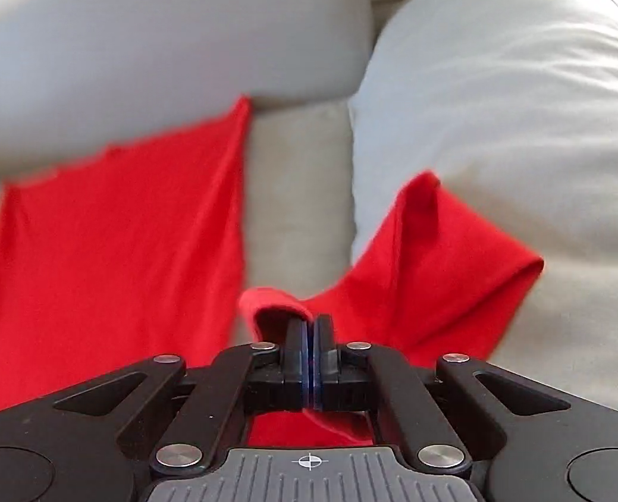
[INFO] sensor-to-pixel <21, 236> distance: 484 millimetres
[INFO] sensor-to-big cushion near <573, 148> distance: 242 millimetres
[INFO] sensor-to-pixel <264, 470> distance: 59 millimetres
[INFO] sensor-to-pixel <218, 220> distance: 397 millimetres
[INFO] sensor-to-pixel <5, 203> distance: 526 millimetres
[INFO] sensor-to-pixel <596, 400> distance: 167 millimetres
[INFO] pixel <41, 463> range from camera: 54 millimetres
